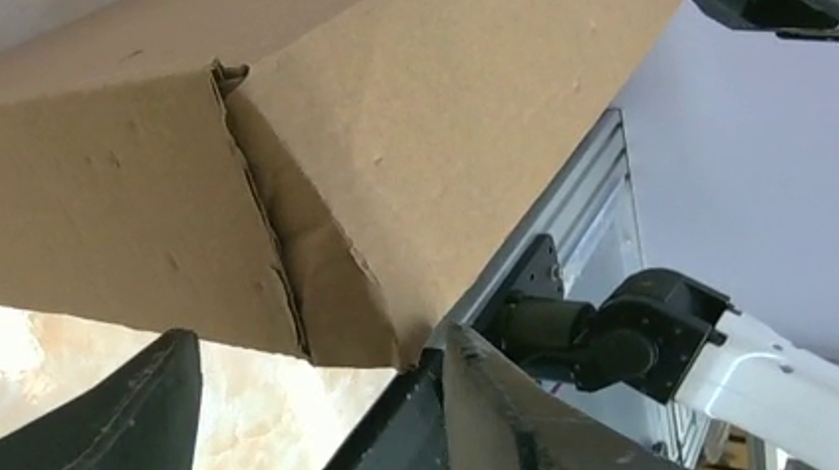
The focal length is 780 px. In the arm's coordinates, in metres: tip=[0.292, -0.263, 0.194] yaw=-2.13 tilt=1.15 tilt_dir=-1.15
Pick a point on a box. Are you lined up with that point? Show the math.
Box: pixel (278, 151)
Going straight down, the gripper lands at: (318, 346)
Gap right in the picture ≈ -0.019 m
Gap up in the picture ≈ 0.035 m
Picture right, in the arm's axes = (cos(yaw), sin(yaw)) = (cos(-2.13), sin(-2.13)) = (-0.531, -0.848)
Picture up, in the arm's axes = (-sin(yaw), cos(yaw)) = (0.848, -0.531)
Move = gap right · picture right + gap up · picture up = -0.019 · (-0.531, -0.848) + 0.035 · (0.848, -0.531) = (0.040, -0.002) m
Target = tip + move = (0.292, -0.263) + (0.040, -0.002) = (0.332, -0.265) m
Length of the move = √(0.040² + (-0.002)²) = 0.040 m
Lined up (within 0.02 m)? 0.040 ≥ 0.02, so no
